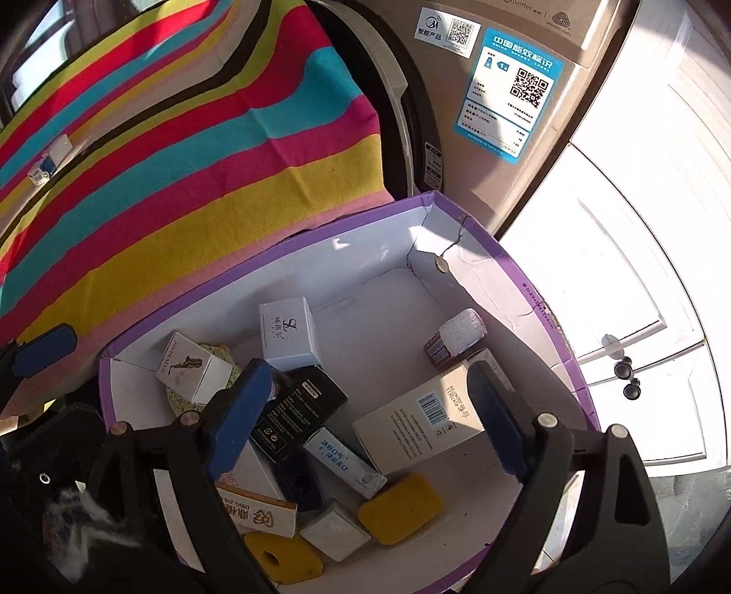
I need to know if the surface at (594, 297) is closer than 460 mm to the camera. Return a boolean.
true
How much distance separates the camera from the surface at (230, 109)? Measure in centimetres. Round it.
It's roughly 21 cm from the lens.
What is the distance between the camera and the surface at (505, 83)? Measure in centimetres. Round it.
Somewhere near 16 cm.
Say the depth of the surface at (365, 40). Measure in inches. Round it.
It's 7 in away.
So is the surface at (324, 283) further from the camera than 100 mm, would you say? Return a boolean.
true
